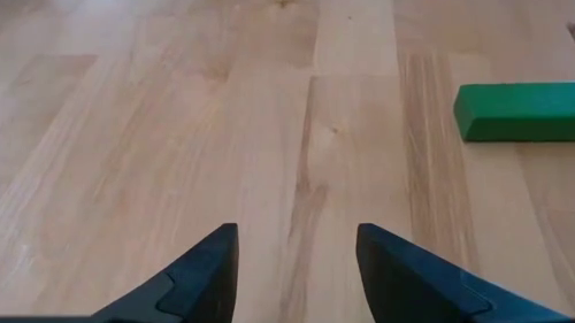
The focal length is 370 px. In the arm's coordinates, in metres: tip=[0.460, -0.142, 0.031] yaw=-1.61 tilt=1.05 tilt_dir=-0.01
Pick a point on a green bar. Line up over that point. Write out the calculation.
Green bar: pixel (537, 112)
Spot straight below the gripper: (293, 292)
Offset right in the picture ≈ 0.107 m
Offset up in the picture ≈ 0.067 m
Picture right, in the arm's axes = (cos(yaw), sin(yaw)) = (cos(-1.61), sin(-1.61)) = (-0.039, -0.999)
Picture up, in the arm's axes = (-sin(yaw), cos(yaw)) = (0.999, -0.039)
Move = offset right × picture right + offset up × picture up = 0.107 × (-0.039, -0.999) + 0.067 × (0.999, -0.039) = (0.063, -0.110) m
New position = tip + move = (0.460, -0.142) + (0.063, -0.110) = (0.523, -0.252) m
Length of the move = √(0.063² + (-0.110)²) = 0.127 m
Lined up to begin with (within 0.02 m)? 0.127 ≥ 0.02, so no
